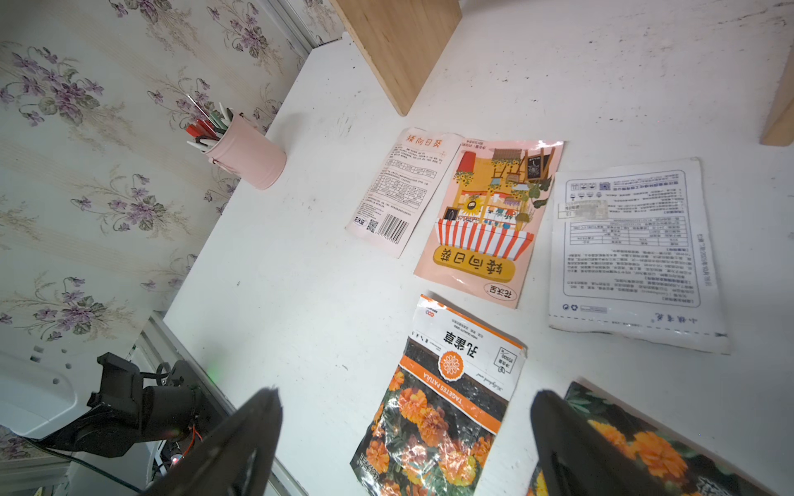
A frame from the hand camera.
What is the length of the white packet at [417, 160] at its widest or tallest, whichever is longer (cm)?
16.8 cm
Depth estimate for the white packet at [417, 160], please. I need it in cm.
38.8 cm
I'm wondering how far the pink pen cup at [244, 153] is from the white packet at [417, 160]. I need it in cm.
33.3 cm
